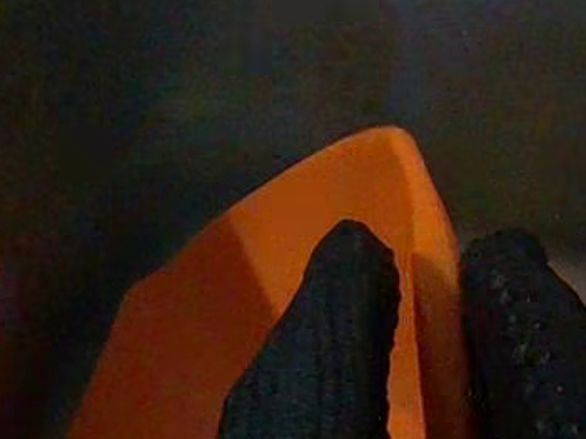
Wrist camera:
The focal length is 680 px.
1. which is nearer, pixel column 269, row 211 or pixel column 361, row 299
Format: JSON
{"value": "pixel column 361, row 299"}
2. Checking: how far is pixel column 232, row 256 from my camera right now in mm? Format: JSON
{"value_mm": 215}
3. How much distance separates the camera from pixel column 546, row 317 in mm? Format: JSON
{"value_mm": 72}
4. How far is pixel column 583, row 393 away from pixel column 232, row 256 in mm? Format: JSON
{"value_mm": 160}
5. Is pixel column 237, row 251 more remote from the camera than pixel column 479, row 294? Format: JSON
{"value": true}
